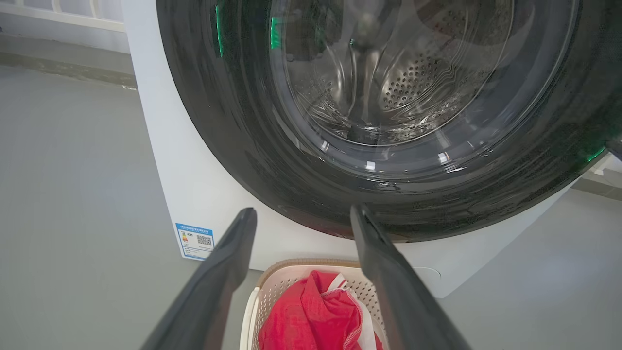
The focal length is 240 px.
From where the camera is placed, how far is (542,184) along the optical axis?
0.264 meters

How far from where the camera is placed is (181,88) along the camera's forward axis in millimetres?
235

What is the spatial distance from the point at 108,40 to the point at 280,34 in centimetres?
105.4

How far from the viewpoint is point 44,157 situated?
575 millimetres

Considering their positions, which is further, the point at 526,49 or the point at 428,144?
the point at 428,144

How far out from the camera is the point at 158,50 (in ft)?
0.768

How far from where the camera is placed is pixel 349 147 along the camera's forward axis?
0.328 meters

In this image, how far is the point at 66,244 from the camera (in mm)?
443

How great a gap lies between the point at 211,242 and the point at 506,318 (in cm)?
66.2

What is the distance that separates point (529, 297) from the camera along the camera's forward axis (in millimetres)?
574

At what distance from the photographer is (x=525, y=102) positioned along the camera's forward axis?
0.260 metres

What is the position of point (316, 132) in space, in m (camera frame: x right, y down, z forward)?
(0.008, -0.049, 0.314)

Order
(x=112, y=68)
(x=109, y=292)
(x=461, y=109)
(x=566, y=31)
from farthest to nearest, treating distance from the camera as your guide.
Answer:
(x=112, y=68), (x=109, y=292), (x=461, y=109), (x=566, y=31)

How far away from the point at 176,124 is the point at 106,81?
90.0cm

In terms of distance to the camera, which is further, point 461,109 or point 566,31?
point 461,109

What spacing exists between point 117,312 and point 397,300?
0.511m

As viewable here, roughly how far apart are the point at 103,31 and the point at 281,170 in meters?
1.076

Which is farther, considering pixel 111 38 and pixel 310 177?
pixel 111 38

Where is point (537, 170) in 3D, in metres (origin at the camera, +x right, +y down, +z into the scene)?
(0.254, -0.001, 0.259)

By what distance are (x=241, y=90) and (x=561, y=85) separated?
31.6 centimetres

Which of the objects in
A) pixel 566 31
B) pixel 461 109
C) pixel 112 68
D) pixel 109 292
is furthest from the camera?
pixel 112 68

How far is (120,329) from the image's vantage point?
0.366 m

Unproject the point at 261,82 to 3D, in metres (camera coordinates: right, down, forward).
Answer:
(-0.052, -0.094, 0.254)
